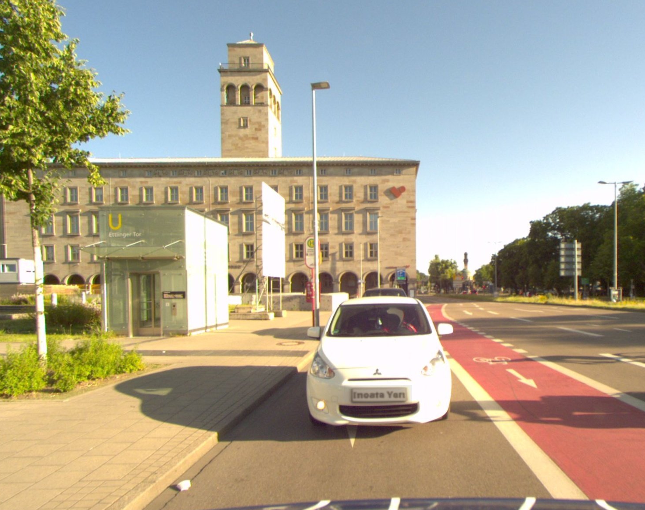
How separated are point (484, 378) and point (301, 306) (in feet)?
78.7

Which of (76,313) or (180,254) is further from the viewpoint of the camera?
(76,313)

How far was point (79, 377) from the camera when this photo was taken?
702cm

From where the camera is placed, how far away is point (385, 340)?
5.85 meters

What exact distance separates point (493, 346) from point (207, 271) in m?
10.5

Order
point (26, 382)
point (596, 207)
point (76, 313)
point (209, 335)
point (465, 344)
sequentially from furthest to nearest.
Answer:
point (596, 207)
point (76, 313)
point (209, 335)
point (465, 344)
point (26, 382)

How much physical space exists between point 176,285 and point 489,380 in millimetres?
10671

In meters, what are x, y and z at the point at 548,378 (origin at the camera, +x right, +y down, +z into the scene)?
(4.06, 2.18, 6.36)

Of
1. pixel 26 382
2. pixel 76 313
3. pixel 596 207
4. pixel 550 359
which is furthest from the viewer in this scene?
pixel 596 207

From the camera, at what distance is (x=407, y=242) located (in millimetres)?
56784

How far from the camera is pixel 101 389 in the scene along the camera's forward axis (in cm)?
725

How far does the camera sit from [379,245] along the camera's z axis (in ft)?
188

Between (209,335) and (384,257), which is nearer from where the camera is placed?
(209,335)

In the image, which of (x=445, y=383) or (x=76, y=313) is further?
(x=76, y=313)

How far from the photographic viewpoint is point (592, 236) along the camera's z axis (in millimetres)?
69673

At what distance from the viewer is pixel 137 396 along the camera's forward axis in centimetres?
659

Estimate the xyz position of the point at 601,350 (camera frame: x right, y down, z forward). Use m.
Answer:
(6.98, 2.33, 8.69)

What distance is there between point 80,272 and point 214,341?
59.7 metres

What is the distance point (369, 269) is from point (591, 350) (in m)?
48.9

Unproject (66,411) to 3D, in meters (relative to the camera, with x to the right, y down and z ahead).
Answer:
(-3.39, 2.16, 5.98)

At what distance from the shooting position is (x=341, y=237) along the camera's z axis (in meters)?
58.5

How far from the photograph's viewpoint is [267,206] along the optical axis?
21.6 m

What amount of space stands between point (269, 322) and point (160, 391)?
13403 millimetres
